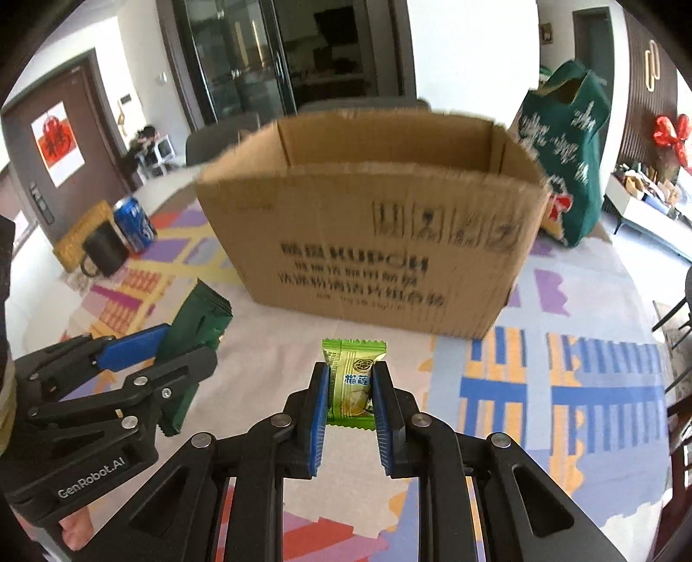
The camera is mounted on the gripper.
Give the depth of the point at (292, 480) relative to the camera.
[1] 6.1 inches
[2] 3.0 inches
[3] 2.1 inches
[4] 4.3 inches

1

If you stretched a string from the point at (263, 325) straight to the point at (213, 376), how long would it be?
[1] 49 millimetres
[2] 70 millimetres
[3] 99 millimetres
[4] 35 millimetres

2

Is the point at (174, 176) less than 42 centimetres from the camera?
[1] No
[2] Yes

1

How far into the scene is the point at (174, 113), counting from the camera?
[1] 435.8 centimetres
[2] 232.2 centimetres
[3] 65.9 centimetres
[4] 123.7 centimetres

4

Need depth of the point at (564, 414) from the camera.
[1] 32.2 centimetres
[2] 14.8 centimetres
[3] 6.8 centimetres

2

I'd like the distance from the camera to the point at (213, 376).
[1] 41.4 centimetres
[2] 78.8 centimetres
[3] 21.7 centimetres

3

